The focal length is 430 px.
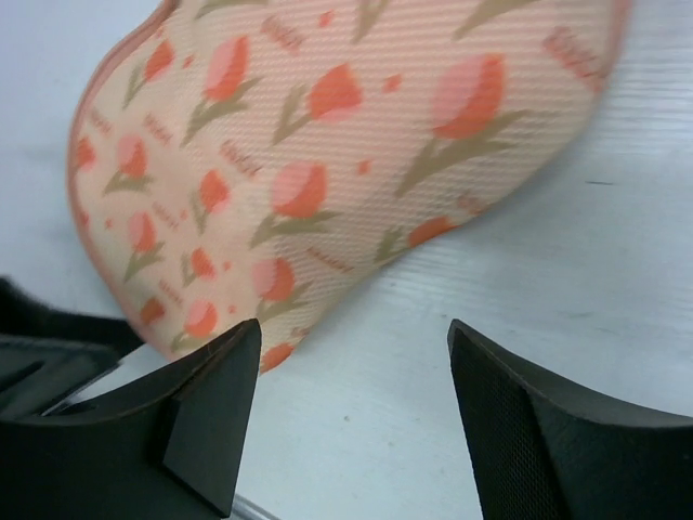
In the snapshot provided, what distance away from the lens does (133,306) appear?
0.876 feet

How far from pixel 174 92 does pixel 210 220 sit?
0.062 m

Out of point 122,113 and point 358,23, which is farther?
point 122,113

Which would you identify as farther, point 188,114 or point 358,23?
point 188,114

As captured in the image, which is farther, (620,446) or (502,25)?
(502,25)

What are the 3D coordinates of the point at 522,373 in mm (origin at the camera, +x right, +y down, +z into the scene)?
(37, 23, 94)

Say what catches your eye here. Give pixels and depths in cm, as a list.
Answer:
- bag [325,141]: 17.3 cm

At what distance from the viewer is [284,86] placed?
17.6cm

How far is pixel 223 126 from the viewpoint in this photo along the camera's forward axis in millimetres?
192

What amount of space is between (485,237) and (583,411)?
0.451ft

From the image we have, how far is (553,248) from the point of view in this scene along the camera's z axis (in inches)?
7.25

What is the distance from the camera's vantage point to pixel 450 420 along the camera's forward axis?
0.754 ft

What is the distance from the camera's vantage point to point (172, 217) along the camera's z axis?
22.8 cm

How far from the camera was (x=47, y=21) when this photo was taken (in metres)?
0.339

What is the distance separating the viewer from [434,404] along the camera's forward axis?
0.232 m

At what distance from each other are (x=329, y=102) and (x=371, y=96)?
0.059 ft

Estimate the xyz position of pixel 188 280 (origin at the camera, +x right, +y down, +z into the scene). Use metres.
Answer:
(-0.094, 0.007, 0.239)

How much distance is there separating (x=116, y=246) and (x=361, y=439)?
192 mm
